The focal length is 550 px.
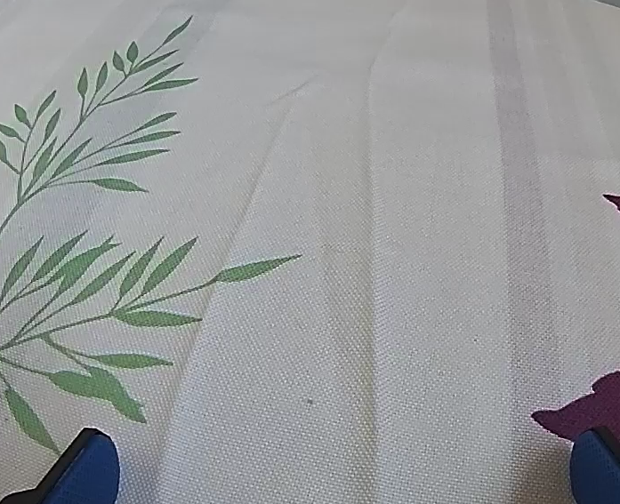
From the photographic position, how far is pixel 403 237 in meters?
0.14

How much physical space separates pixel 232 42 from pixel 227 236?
0.11m

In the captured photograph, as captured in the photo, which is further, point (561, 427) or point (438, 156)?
point (438, 156)

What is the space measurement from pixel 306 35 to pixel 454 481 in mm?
179

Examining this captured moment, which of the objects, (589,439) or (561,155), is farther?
(561,155)

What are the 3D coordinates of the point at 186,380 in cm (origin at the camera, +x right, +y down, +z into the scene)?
(-2.8, 2.9, 12.1)

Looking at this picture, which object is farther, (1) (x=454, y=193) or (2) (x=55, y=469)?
(1) (x=454, y=193)

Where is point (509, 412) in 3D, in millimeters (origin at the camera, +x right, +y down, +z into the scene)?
(44, 35, 111)

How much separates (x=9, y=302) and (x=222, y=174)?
0.241 ft

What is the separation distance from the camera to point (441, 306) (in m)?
0.13

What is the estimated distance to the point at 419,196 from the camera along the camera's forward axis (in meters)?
0.15

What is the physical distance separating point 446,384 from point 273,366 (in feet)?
0.13

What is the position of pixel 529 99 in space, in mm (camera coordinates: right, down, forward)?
(79, -56, 183)

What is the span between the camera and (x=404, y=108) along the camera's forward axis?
180 millimetres

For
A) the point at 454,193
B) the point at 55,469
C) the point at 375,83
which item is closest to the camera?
the point at 55,469

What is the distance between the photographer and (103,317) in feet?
0.44

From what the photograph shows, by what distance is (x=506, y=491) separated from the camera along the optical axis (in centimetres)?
10.0

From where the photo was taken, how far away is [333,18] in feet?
0.73

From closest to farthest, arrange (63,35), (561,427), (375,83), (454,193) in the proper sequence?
1. (561,427)
2. (454,193)
3. (375,83)
4. (63,35)

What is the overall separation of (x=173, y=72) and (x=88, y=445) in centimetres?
15.2

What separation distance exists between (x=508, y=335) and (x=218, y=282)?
0.07 metres

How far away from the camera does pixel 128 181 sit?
6.47 inches

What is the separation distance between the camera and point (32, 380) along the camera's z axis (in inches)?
4.81
